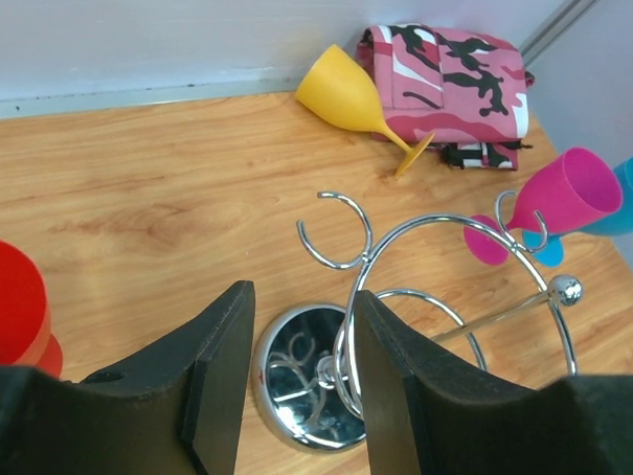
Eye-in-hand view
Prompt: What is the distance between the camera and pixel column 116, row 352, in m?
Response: 0.394 meters

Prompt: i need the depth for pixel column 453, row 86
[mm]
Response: 621 millimeters

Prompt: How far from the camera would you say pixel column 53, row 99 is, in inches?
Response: 19.0 inches

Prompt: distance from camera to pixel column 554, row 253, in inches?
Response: 26.2 inches

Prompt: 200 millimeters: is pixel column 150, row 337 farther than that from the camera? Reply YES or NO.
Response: YES

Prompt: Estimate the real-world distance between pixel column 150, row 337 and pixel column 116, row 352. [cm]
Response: 3.1 centimeters

